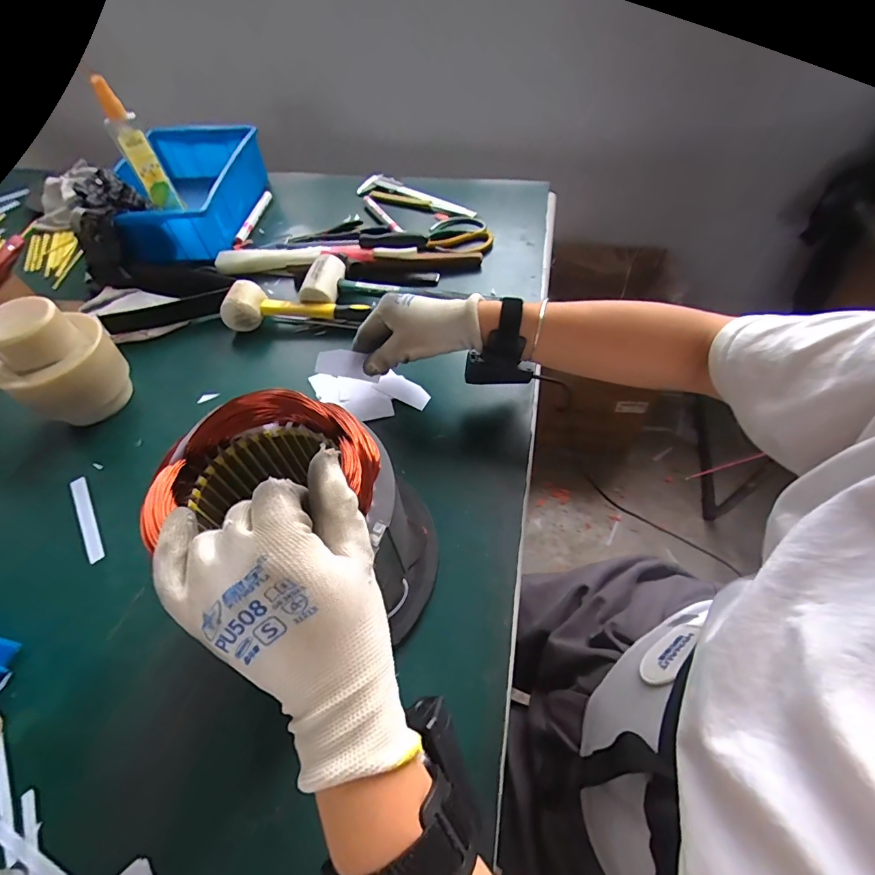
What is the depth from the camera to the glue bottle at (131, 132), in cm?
62.0
